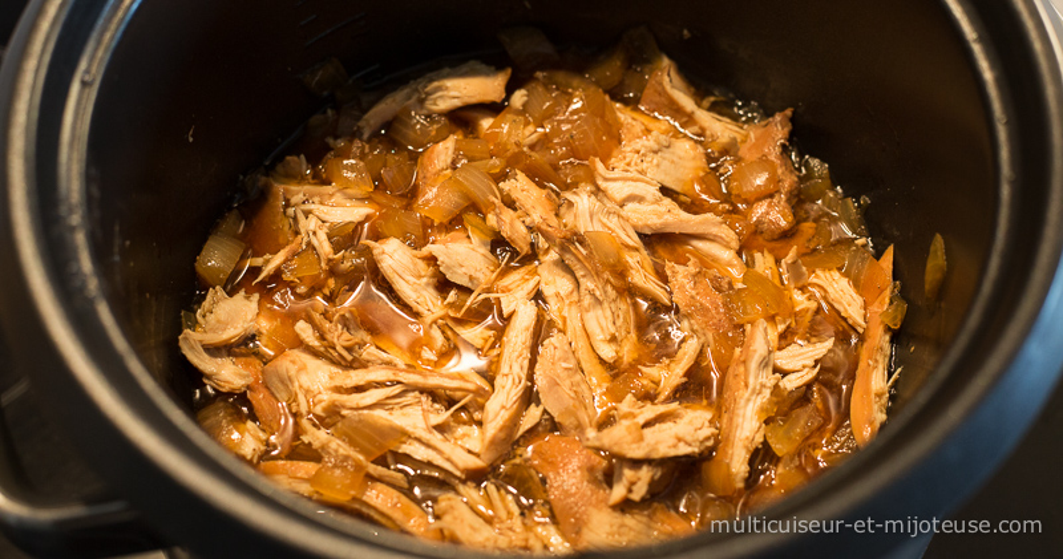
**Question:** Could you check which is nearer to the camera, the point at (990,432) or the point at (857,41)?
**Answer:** point at (990,432)

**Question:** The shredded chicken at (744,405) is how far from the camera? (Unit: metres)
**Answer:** 0.260

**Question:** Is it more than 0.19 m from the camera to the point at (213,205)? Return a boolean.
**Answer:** true

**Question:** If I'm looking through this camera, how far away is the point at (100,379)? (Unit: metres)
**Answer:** 0.196

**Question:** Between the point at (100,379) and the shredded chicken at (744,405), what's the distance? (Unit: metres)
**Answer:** 0.174

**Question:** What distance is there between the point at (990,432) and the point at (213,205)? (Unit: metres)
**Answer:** 0.255

